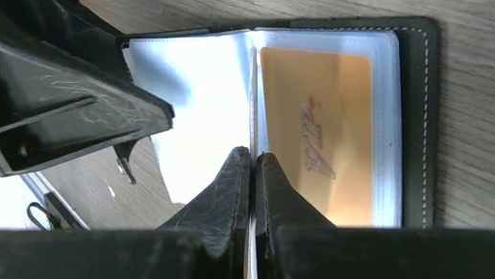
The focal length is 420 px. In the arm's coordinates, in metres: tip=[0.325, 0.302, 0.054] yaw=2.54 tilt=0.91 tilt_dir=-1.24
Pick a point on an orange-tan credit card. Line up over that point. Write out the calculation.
Orange-tan credit card: pixel (315, 82)
Where the gripper would land: (316, 128)
Offset right in the image ≈ -0.002 m
Offset up in the image ≈ 0.019 m
Image right, in the arm's axes = (cos(yaw), sin(yaw)) = (cos(2.54), sin(2.54)) = (-0.824, 0.566)
Image up, in the arm's axes = (-sin(yaw), cos(yaw)) = (-0.566, -0.824)
Move = offset right * image right + offset up * image up = -0.002 * (-0.824, 0.566) + 0.019 * (-0.566, -0.824) = (-0.009, -0.017) m
Target = tip + move = (0.325, 0.302) + (-0.009, -0.017) = (0.316, 0.285) m
Length of the move = sqrt((-0.009)^2 + (-0.017)^2) = 0.019 m
Lined up to begin with (within 0.02 m)? 0.019 < 0.02, so yes
